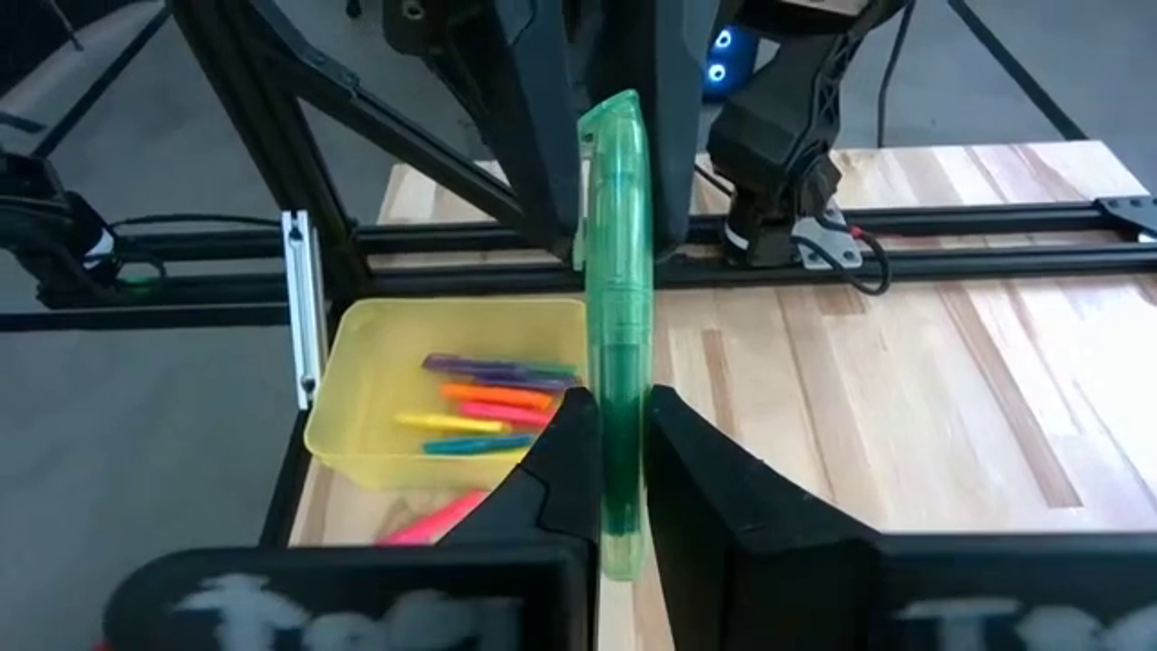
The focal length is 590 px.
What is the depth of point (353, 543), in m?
0.40
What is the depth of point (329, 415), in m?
0.40
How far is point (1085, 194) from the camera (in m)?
0.57
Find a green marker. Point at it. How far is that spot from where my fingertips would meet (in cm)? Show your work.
Where the fingertips would meet: pixel (631, 422), depth ≈ 10.9 cm
Green marker: pixel (615, 324), depth ≈ 10.1 cm
Ahead = object depth - fingertip depth = 10.1 - 10.9 = -0.8 cm
Right of the fingertips ≈ -0.4 cm
Down from the fingertips ≈ -1.8 cm
Straight-line distance = √(ahead² + right² + down²) = √((-0.8)² + (-0.4)² + (-1.8)²) = 2.0 cm
